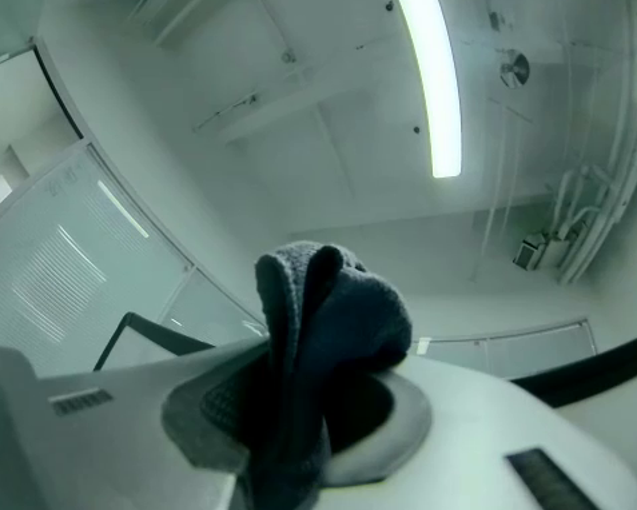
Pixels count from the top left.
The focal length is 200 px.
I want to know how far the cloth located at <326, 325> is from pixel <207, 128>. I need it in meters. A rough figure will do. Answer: Approx. 2.4 m
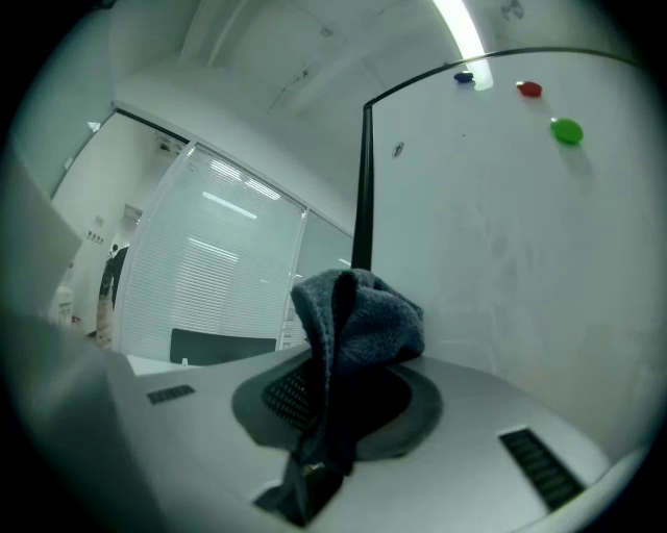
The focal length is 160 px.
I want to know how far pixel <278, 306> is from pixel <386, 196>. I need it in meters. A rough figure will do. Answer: Approx. 1.5 m
